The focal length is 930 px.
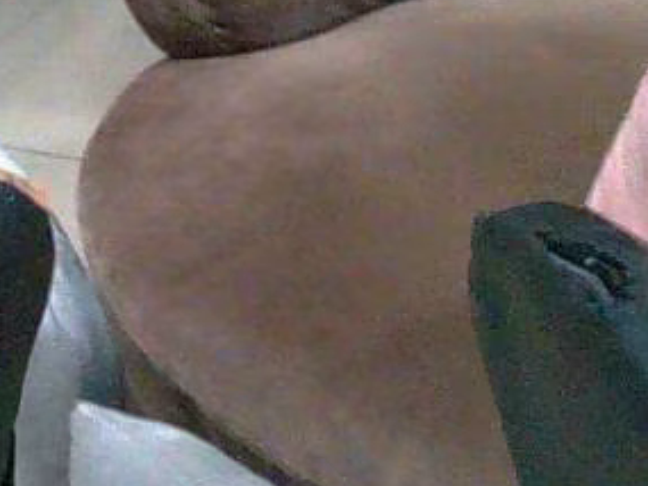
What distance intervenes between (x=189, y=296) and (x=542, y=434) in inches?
18.08

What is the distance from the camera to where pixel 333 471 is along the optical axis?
47.4 centimetres

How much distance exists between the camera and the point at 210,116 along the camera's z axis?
65.2 centimetres

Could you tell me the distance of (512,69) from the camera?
64.2 cm

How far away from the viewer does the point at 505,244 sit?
10.0 cm

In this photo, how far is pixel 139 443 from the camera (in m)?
0.48

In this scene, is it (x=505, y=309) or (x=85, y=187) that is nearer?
(x=505, y=309)

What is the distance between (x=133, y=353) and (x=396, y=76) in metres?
0.26

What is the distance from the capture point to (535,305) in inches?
3.58

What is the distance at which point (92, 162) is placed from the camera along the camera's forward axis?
677 mm

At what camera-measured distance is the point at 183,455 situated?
47.7 centimetres

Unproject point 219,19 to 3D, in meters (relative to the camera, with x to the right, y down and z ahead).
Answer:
(-0.084, -0.180, 0.728)

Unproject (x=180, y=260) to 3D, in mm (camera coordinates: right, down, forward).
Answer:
(-87, 10, 557)

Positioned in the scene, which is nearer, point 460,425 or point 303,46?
point 460,425

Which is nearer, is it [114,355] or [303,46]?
[114,355]

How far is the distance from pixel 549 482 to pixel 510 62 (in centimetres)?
59.1

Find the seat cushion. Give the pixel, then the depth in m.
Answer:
(360,169), 0.563 m

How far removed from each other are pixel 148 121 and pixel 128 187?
0.247 feet
